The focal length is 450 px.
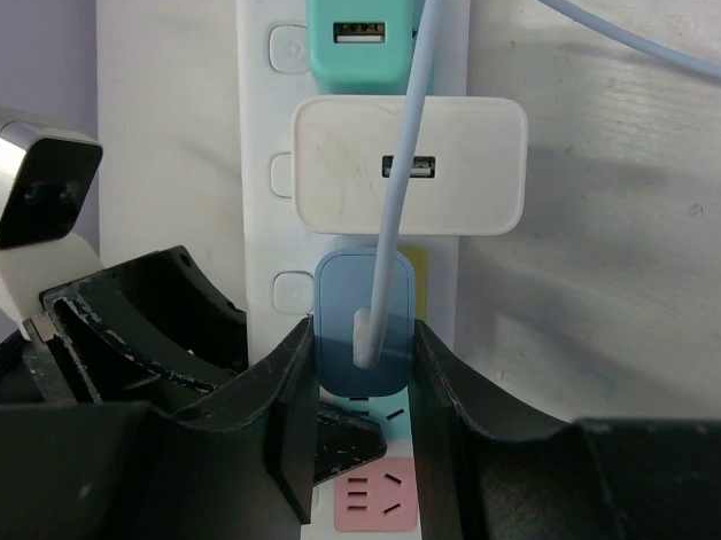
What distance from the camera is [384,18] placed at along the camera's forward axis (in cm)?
10.8

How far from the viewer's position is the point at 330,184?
109mm

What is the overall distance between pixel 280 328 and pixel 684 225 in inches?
5.16

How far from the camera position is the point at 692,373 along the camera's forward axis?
0.13m

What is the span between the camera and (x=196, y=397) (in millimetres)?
153

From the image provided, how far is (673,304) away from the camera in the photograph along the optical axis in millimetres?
132

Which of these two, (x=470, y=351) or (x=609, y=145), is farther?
(x=470, y=351)

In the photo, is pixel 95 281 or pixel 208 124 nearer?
pixel 95 281

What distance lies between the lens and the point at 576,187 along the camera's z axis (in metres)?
0.15

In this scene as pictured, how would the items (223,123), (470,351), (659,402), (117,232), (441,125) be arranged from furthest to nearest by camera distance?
(117,232) > (223,123) > (470,351) > (659,402) > (441,125)

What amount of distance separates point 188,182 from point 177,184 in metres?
0.02

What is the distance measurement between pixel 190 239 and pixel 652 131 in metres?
0.32

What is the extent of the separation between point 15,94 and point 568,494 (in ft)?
1.96

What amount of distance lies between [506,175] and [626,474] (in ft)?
0.28

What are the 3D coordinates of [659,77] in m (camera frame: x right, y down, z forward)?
(0.087, -0.056, 0.128)

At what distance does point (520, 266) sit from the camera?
165mm

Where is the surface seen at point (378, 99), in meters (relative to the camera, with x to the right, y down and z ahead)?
(0.004, -0.040, 0.107)

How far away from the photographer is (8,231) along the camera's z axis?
0.15 m

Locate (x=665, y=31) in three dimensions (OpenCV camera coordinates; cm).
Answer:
(8.7, -6.8, 12.6)

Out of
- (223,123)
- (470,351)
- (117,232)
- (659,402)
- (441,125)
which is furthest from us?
(117,232)

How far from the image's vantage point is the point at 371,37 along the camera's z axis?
10.9 centimetres

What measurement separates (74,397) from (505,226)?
14.0 cm

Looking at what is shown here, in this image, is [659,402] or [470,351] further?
[470,351]
